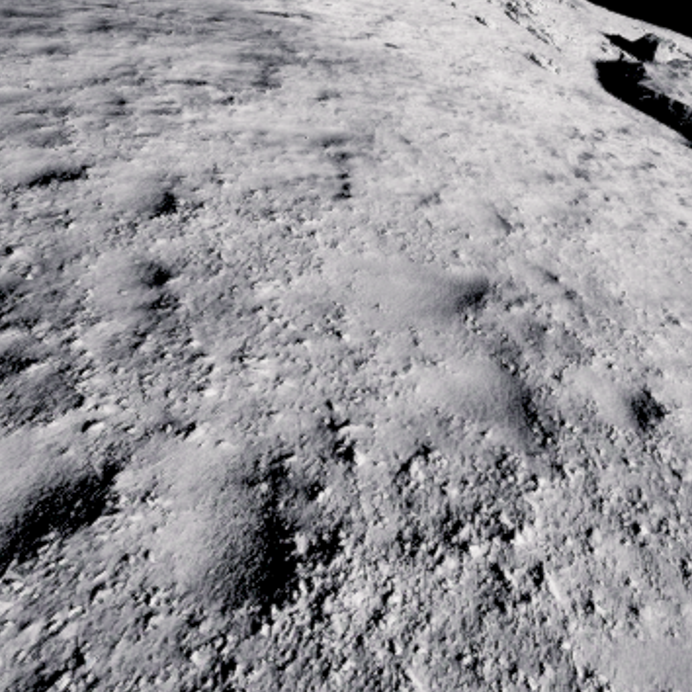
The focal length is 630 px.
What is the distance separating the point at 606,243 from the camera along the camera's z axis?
8.47 metres

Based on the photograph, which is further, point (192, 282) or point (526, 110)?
point (526, 110)

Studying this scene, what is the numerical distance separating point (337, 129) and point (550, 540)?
742cm

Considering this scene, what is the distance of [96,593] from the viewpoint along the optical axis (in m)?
3.08

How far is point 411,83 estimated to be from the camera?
46.2ft

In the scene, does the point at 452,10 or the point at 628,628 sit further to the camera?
the point at 452,10

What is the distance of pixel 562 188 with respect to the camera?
10343 millimetres

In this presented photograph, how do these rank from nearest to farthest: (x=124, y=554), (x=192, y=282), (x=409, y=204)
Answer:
(x=124, y=554)
(x=192, y=282)
(x=409, y=204)

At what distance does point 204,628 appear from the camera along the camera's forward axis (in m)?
2.99

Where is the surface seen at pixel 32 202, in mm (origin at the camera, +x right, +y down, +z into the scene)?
(-2711, -1313, 5942)

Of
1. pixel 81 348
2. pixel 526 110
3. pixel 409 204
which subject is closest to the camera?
pixel 81 348

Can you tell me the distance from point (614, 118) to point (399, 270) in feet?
72.3

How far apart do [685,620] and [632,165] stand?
14369 millimetres

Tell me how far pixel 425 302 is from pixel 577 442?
1.97m

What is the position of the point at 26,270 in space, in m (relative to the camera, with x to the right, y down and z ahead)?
(-2.34, -0.60, 5.11)

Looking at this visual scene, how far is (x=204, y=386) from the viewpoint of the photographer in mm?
4269

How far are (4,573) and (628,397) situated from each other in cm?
432

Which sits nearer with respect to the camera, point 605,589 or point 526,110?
point 605,589

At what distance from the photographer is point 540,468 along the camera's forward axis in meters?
4.15

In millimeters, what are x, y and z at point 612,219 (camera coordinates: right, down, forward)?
(4414, -2081, 9601)

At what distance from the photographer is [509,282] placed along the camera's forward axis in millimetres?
6473

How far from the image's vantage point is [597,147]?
1534 cm

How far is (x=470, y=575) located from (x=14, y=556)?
7.00ft
